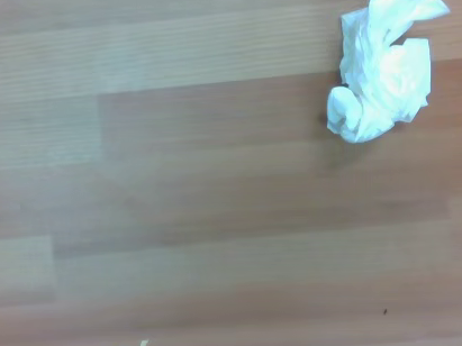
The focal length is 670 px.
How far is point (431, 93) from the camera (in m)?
0.470
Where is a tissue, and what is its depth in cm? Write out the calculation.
Pixel: (383, 64)
Endpoints: (342, 57), (431, 75)
Apparent span = √((431 − 342)² + (75 − 57)²) = 91 px
True span ≈ 5.7 cm
Distance from the camera = focal length × true span / apparent span = 670 × 5.7 / 91 = 42.0 cm
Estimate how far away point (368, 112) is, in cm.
43.2
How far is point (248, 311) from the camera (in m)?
0.467
